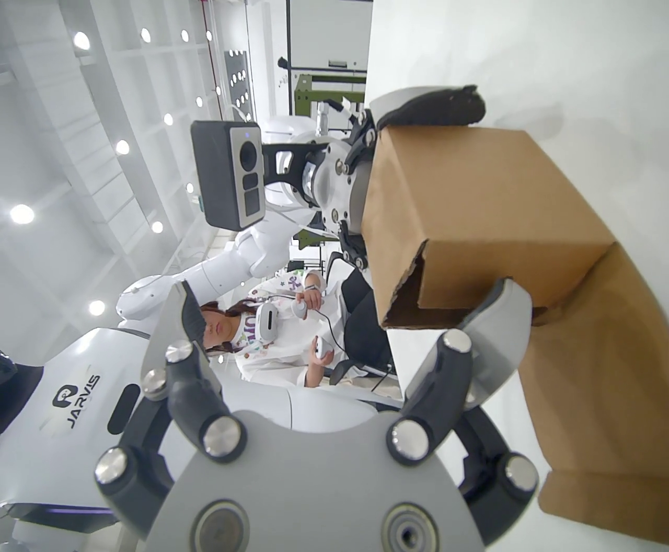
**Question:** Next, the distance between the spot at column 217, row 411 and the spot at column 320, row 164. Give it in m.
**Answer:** 0.193 m

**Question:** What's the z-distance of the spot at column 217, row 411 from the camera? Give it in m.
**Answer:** 0.063 m

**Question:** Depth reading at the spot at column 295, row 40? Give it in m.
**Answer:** 1.282 m

